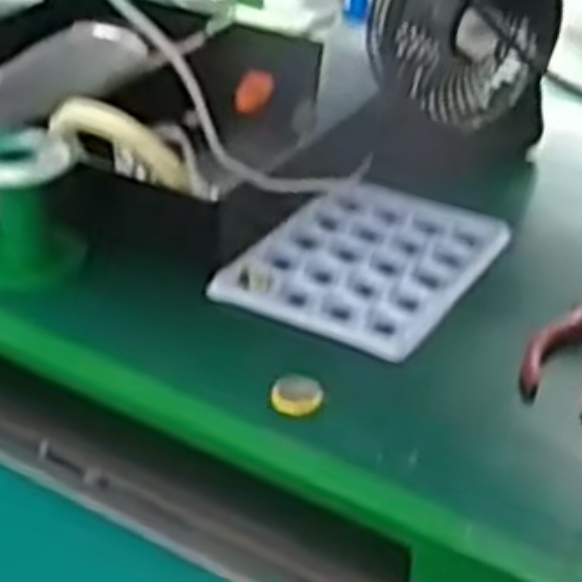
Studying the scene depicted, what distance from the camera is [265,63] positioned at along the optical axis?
0.890 metres

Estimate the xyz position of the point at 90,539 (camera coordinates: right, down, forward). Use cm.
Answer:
(-14.3, 17.7, 85.4)

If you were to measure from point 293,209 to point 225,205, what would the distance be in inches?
3.07

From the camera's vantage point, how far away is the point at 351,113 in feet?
2.598

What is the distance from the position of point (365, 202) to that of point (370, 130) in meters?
0.064

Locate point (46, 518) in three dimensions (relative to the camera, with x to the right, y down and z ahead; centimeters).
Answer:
(-17.6, 16.4, 86.4)

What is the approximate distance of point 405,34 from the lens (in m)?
0.766

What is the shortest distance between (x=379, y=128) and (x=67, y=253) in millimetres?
231

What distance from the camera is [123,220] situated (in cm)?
68.7

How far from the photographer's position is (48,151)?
669 mm

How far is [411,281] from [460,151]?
160 millimetres

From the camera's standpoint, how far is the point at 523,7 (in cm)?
79.1

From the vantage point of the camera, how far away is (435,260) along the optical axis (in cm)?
69.7

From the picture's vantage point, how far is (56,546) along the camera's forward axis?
85.4 centimetres

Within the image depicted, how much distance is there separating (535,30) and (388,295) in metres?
0.243

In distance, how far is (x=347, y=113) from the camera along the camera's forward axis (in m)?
0.799

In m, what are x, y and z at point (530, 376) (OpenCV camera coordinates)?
(0.124, 0.044, 0.602)

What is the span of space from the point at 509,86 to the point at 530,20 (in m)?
0.047
